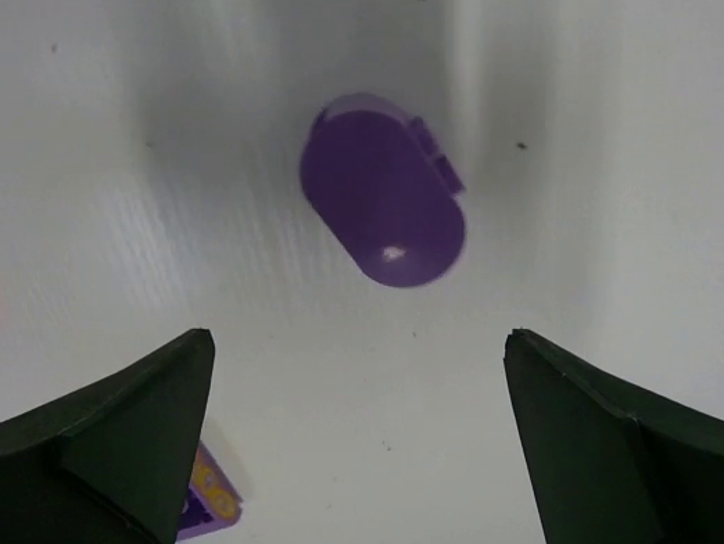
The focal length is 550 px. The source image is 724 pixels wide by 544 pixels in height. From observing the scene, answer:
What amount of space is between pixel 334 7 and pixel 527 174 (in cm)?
8.7

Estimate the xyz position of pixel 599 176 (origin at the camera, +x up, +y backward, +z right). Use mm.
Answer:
(35, -197, 87)

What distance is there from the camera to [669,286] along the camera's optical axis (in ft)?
0.71

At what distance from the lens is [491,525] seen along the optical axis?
0.907ft

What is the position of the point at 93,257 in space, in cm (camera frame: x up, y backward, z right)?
(0.6, -21.0, -10.4)

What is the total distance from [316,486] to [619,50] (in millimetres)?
224

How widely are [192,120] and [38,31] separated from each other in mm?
55

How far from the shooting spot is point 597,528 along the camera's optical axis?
9.2 centimetres

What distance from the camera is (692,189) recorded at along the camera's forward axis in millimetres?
199

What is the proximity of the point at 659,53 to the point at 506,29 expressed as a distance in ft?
0.17

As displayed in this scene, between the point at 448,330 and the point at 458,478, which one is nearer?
the point at 448,330

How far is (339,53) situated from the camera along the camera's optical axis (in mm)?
179

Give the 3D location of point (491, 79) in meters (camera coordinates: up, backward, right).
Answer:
(0.065, -0.182, 0.044)

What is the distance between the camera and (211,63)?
7.08 inches

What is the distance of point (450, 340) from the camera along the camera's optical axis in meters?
0.23

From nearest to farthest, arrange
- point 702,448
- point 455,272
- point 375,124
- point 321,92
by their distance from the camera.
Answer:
point 702,448
point 375,124
point 321,92
point 455,272

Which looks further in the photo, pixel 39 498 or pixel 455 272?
pixel 455 272

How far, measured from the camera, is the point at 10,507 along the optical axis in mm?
66

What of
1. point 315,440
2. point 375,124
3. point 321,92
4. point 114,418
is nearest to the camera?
point 114,418

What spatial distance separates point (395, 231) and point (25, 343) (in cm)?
16.8

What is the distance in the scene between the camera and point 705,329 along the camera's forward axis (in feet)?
0.74

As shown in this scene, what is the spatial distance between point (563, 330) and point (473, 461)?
0.258 ft

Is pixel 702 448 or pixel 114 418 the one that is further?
pixel 114 418
